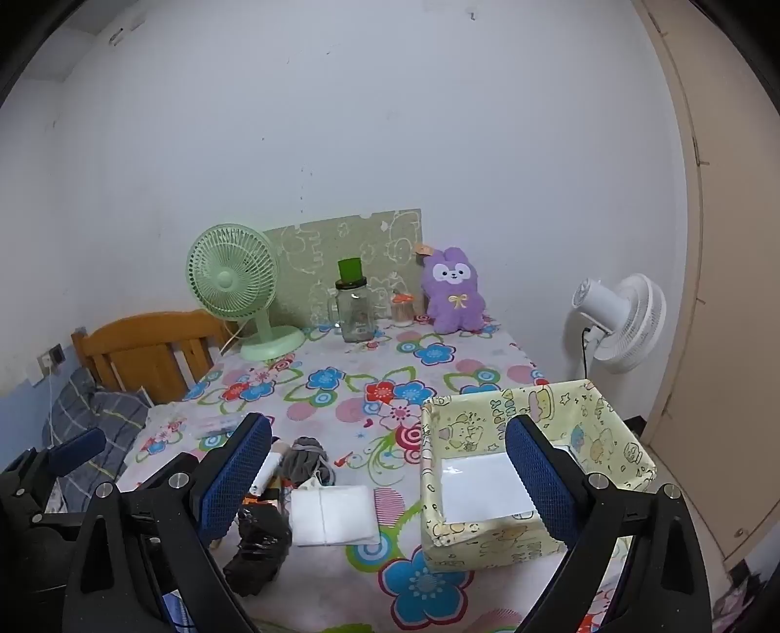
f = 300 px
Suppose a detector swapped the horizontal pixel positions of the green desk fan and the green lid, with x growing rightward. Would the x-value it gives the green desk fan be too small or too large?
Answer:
Too large
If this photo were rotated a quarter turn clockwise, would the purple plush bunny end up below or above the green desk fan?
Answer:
Below
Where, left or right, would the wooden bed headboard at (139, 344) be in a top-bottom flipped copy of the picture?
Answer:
Left
